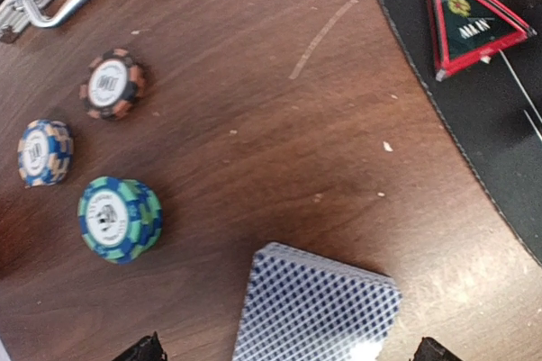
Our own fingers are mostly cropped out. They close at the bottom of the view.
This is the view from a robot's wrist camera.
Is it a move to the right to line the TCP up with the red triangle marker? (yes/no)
yes
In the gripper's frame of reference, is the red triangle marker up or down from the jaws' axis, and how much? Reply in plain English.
Looking through the wrist camera, the vertical separation between the gripper's forward line and the red triangle marker is 119 mm up.
